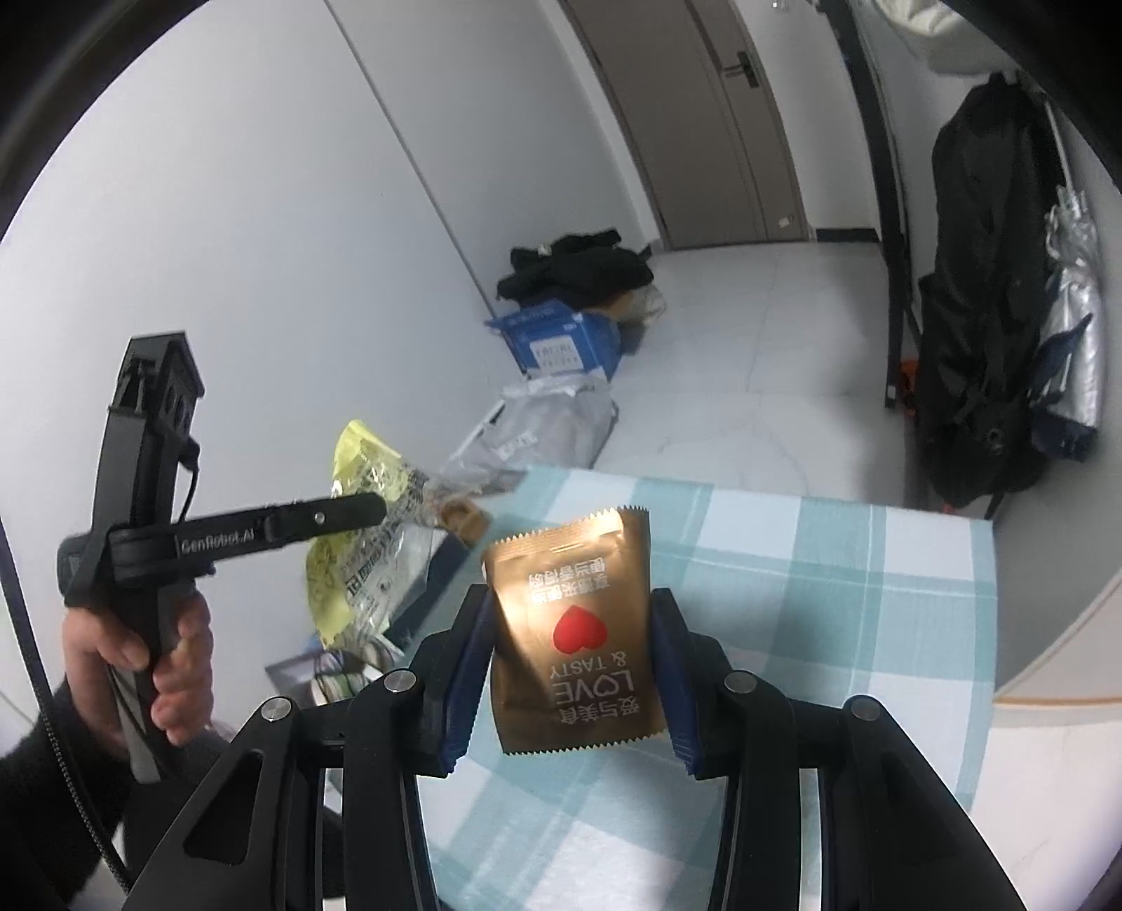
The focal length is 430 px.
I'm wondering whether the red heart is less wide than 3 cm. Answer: yes
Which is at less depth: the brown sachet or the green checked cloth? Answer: the brown sachet
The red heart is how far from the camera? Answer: approximately 11.3 cm
